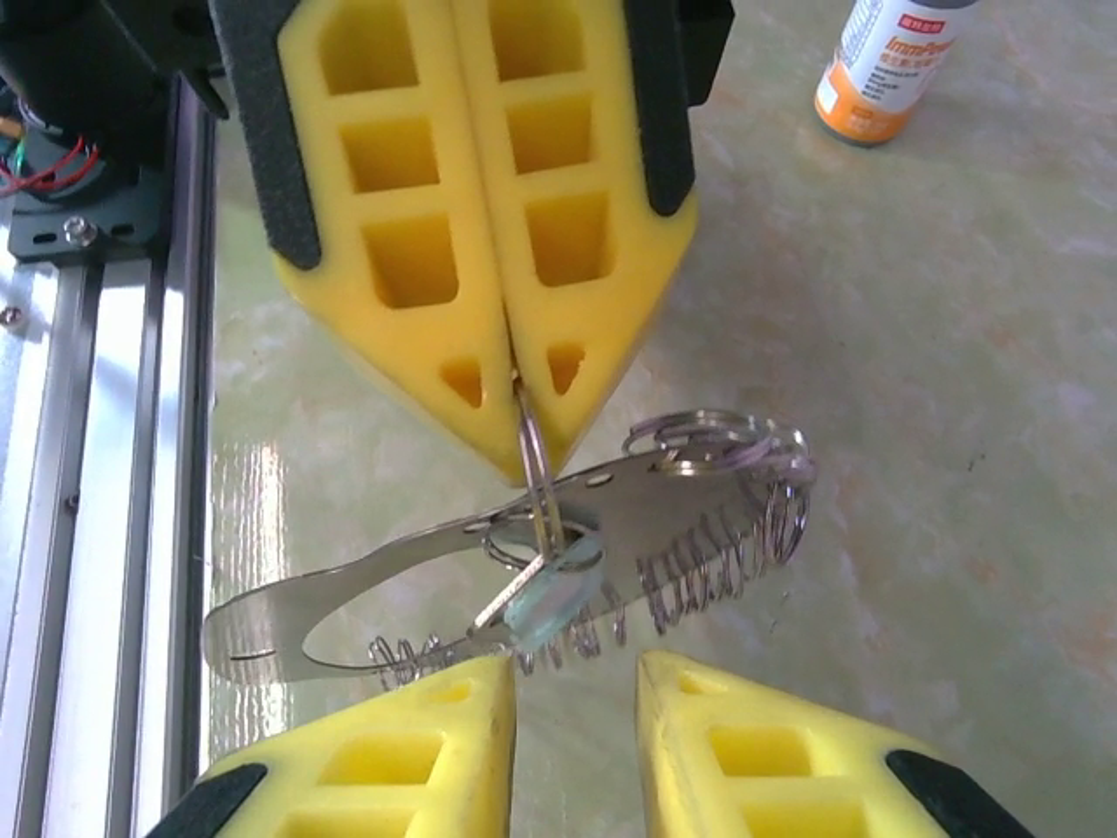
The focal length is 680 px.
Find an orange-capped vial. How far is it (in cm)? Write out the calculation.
Pixel: (890, 60)
Endpoints: (841, 32), (929, 80)
Size in the image = √((929 - 841)² + (80 - 32)²) = 100 px
Real size ≈ 5.1 cm
Depth = focal length · real size / size in the image = 680 · 5.1 / 100 = 34.7 cm
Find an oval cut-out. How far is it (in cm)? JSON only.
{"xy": [351, 603], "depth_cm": 26.8}
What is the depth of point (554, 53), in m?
0.08
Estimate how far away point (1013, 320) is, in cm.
33.9
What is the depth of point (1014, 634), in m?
0.28
